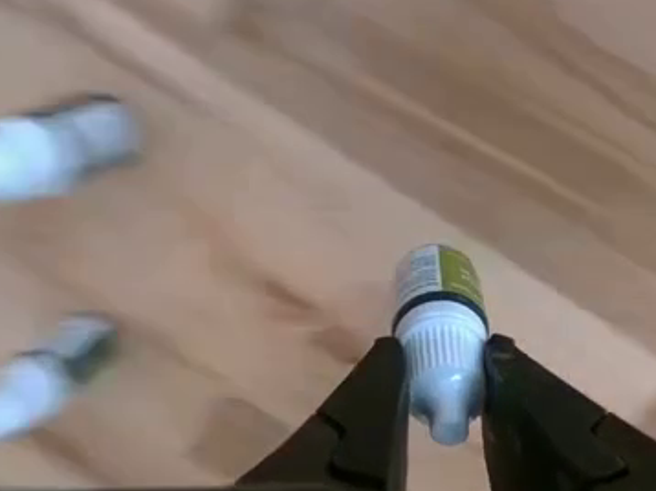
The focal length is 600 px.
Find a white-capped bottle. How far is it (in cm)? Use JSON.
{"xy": [54, 369], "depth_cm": 17.3}
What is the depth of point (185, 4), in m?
0.141
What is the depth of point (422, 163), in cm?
14.2
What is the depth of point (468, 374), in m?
0.098
